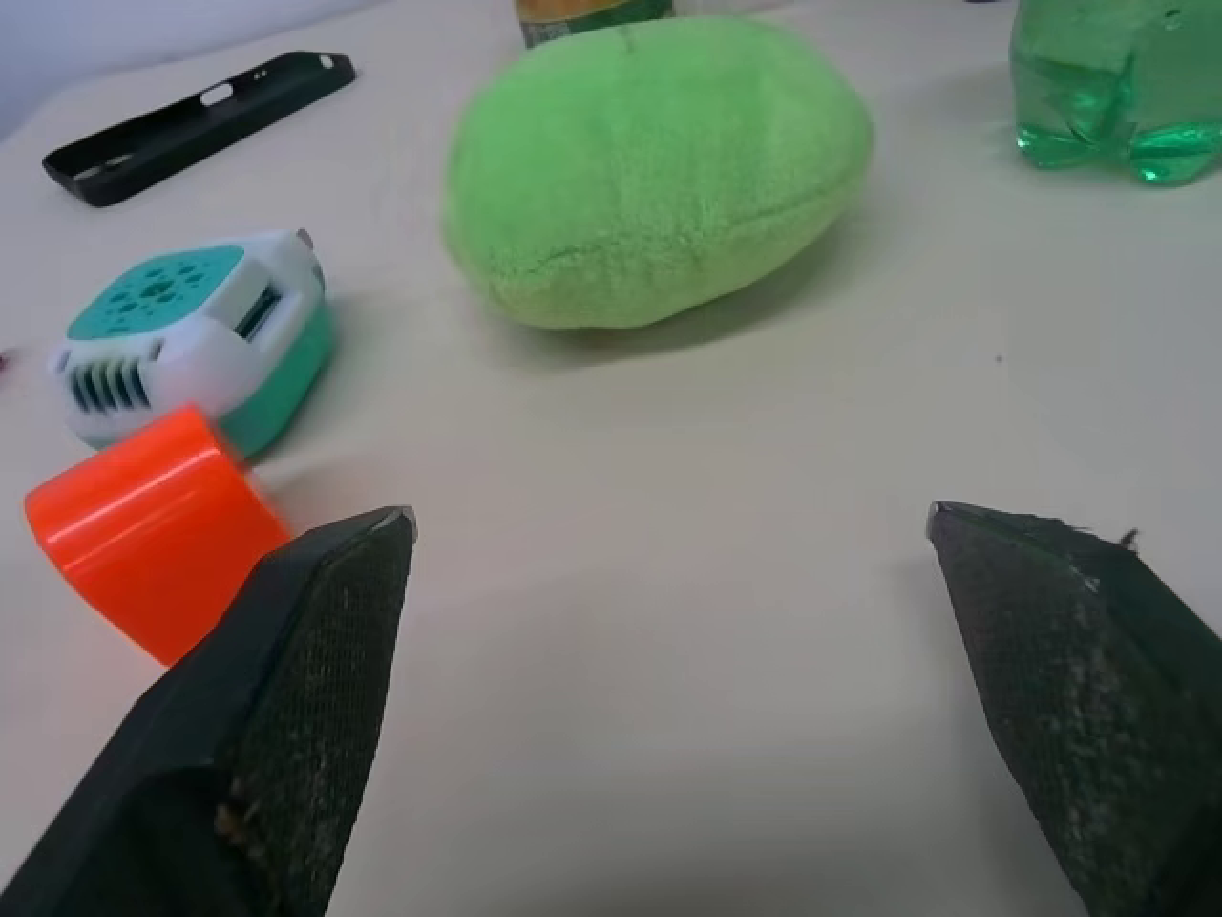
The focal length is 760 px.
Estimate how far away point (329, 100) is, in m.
0.433
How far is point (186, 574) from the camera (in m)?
0.144
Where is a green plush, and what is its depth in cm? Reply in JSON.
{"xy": [659, 165], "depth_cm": 16.2}
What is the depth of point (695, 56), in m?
0.169
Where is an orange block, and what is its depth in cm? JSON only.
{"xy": [144, 541], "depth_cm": 13.8}
